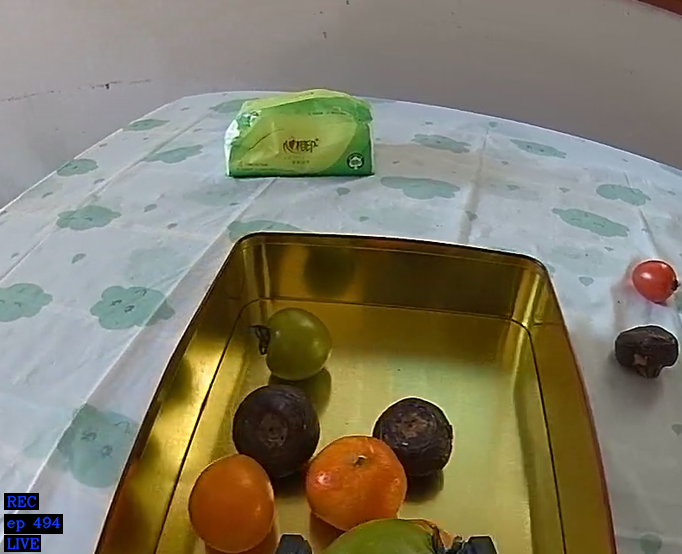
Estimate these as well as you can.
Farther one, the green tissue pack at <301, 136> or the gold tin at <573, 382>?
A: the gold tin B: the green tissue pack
B
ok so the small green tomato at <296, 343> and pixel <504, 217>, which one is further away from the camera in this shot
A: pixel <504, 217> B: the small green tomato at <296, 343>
A
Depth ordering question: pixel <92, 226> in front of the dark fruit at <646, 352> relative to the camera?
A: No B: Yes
A
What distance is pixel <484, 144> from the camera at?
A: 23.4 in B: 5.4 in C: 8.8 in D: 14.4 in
A
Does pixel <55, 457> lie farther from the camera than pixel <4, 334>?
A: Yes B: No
B
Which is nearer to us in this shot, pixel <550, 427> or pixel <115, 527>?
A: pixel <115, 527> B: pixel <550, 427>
A
